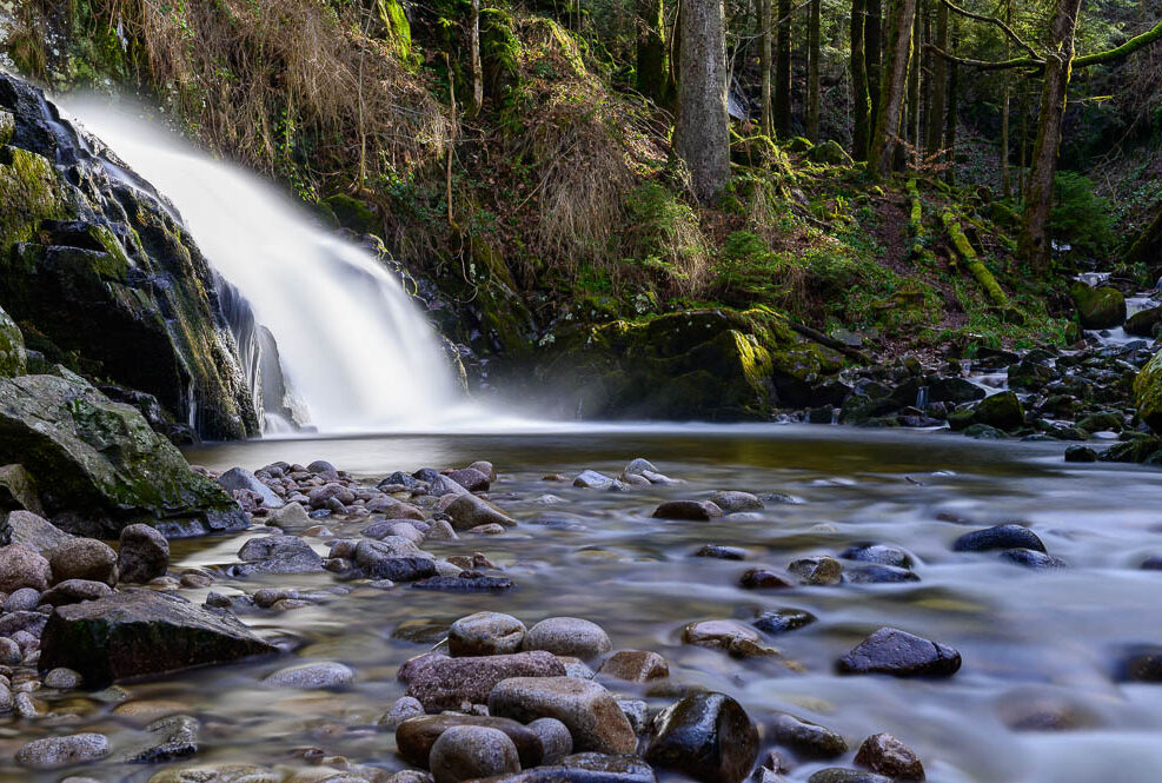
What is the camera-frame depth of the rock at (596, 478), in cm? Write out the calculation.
Edges: (574, 478), (619, 482)
Real size across the view ~ 29.7 cm
Size in the image = sqrt((619 - 574)**2 + (482 - 478)**2) = 45 px
Focal length ~ 860 px
Depth = focal length * real size / size in the image = 860 * 29.7 / 45 = 567.6 cm
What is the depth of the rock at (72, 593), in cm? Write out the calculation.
Edges: (39, 600), (112, 588)
Real size across the view ~ 21.9 cm
Size in the image = sqrt((112 - 39)**2 + (600 - 588)**2) = 74 px
Depth = focal length * real size / size in the image = 860 * 21.9 / 74 = 254.5 cm
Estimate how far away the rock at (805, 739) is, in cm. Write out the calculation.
Edges: (763, 723), (844, 754)
Real size across the view ~ 19.2 cm
Size in the image = sqrt((844 - 763)**2 + (754 - 723)**2) = 87 px
Depth = focal length * real size / size in the image = 860 * 19.2 / 87 = 189.8 cm
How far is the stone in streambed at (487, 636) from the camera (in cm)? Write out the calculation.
Edges: (447, 635), (527, 631)
Real size across the view ~ 22.2 cm
Size in the image = sqrt((527 - 447)**2 + (635 - 631)**2) = 80 px
Depth = focal length * real size / size in the image = 860 * 22.2 / 80 = 238.7 cm
